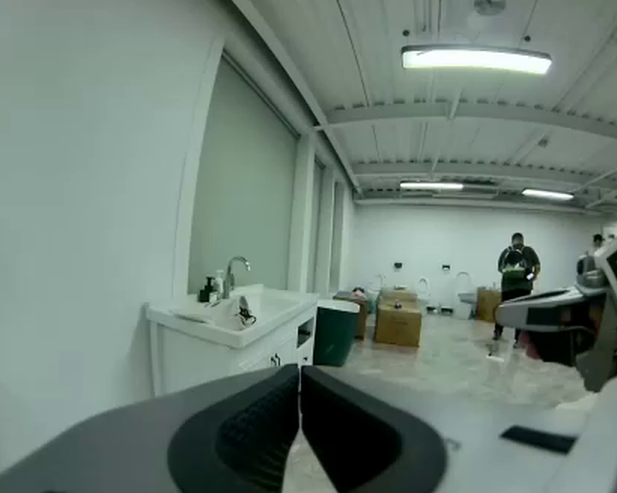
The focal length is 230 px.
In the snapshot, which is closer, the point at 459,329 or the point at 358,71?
the point at 358,71

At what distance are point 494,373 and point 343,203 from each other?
3699 mm

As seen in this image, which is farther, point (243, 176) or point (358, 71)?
point (358, 71)

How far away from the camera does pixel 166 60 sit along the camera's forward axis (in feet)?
2.765

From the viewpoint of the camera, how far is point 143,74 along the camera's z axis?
2.470ft

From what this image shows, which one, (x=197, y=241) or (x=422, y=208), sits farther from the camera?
(x=422, y=208)

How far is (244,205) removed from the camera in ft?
6.022

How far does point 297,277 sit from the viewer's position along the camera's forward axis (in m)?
2.691

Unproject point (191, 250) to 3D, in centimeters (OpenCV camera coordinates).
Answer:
(-72.4, 2.0, 131.3)

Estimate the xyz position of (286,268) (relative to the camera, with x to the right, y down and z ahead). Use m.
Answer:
(-0.259, 0.260, 2.673)

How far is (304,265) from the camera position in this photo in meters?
2.752

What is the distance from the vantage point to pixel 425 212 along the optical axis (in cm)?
515.2

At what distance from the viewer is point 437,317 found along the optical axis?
183.08 inches

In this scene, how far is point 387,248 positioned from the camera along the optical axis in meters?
5.382

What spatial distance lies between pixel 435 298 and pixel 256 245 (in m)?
4.668

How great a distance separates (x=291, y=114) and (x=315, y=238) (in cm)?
189.0

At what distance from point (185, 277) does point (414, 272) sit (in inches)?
202.61

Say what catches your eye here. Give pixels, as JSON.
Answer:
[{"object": "person", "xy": [518, 265]}, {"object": "bag", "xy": [247, 308]}]
